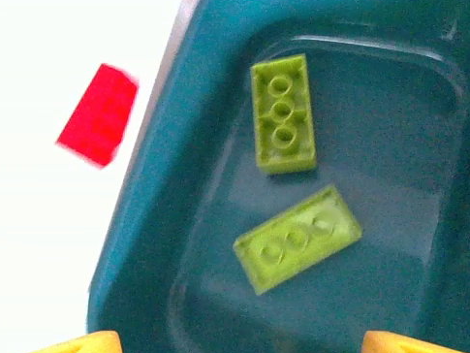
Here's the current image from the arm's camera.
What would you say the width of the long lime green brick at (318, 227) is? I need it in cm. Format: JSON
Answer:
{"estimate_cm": 3.3}
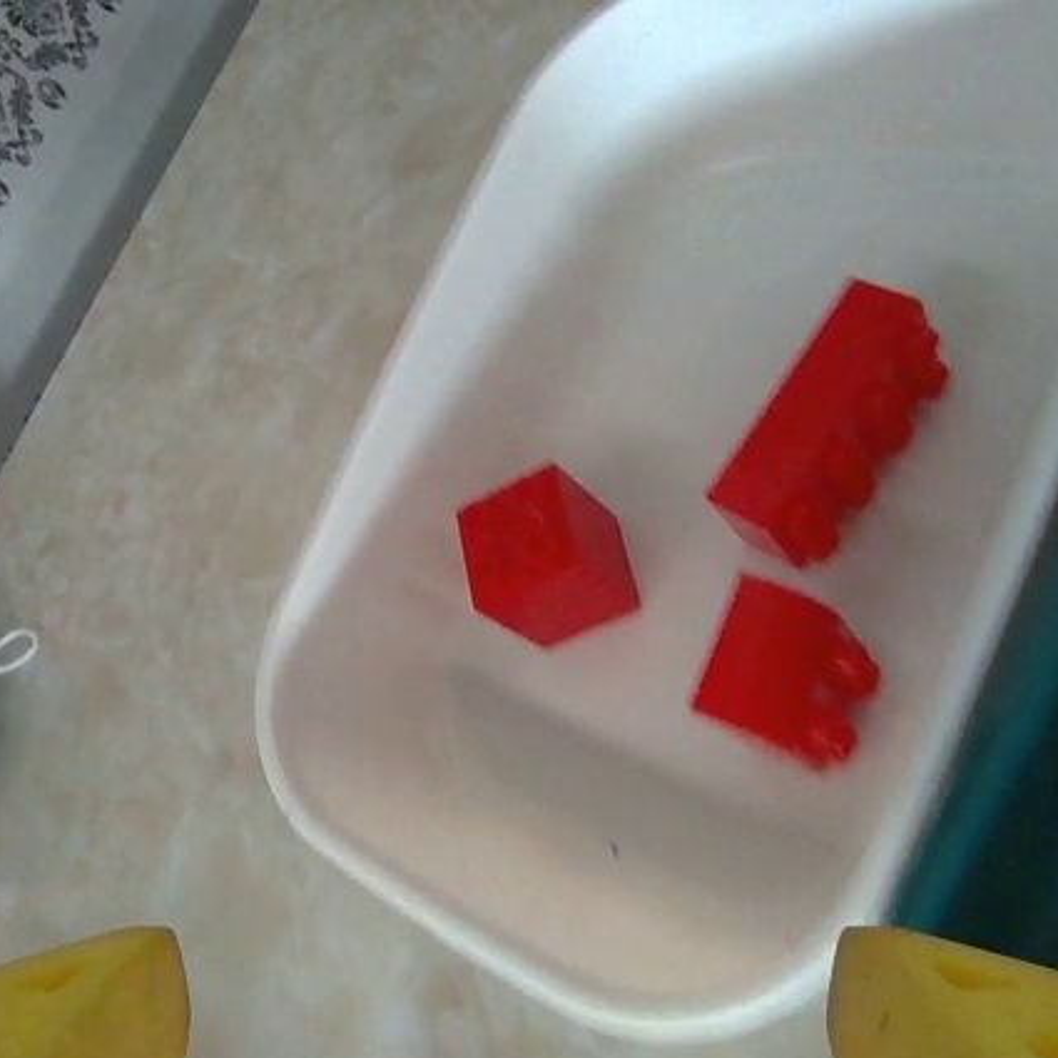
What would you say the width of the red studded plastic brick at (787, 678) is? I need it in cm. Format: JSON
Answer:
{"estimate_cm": 3.0}
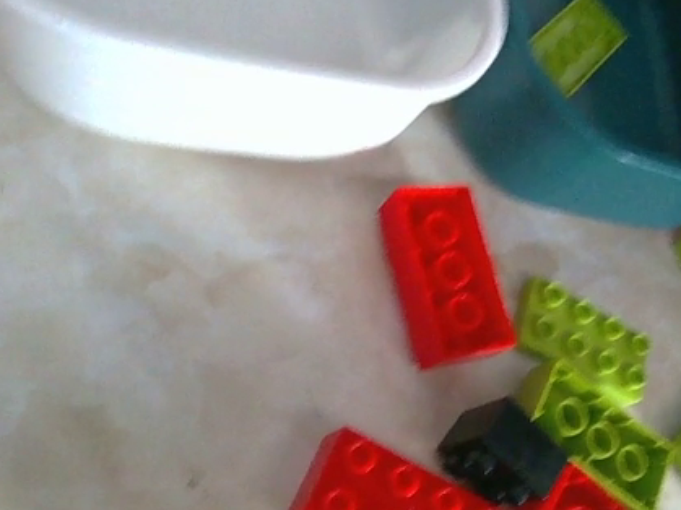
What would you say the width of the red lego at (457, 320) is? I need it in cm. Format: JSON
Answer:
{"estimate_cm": 3.6}
